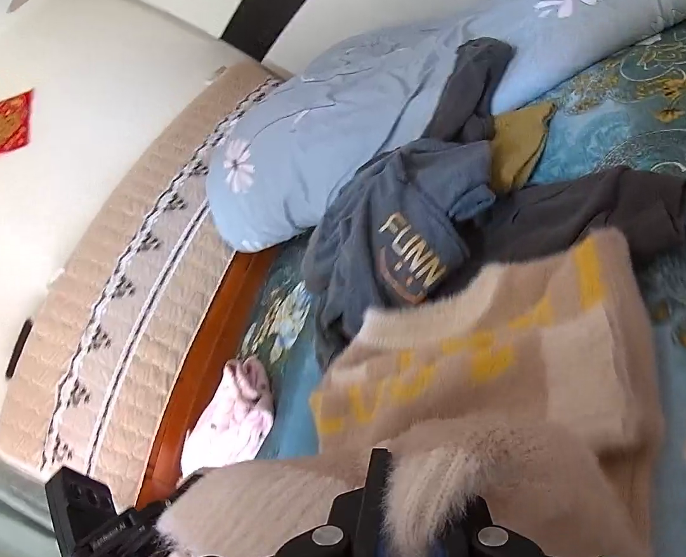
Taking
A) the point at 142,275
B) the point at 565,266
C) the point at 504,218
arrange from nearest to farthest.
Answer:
the point at 565,266 → the point at 504,218 → the point at 142,275

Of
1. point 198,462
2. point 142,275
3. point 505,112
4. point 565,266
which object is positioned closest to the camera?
point 565,266

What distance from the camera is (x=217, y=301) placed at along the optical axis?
1.123 m

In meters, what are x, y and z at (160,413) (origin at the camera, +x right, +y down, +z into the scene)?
(-0.503, 0.335, 0.920)

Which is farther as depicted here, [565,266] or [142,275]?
[142,275]

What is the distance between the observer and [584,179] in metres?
0.292

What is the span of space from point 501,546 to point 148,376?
1.056 m

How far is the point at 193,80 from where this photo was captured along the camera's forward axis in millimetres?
1536

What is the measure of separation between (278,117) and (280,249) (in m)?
0.430

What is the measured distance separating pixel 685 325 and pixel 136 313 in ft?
3.702

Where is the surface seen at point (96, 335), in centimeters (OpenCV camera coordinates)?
(-67.9, 11.7, 90.1)

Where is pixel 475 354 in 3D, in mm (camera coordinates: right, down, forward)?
(88, 49, 243)

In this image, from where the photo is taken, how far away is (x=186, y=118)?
1.334m

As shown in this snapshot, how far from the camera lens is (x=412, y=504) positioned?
8.1cm

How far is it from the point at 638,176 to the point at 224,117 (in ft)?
4.730

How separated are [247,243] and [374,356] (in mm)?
873

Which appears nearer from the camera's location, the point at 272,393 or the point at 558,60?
the point at 558,60

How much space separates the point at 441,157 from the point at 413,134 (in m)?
0.256

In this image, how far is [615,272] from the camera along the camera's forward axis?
0.190m

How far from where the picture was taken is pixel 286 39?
165.4 centimetres

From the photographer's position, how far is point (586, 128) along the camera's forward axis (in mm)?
348

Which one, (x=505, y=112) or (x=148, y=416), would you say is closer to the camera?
(x=505, y=112)

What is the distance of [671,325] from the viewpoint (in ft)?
0.573
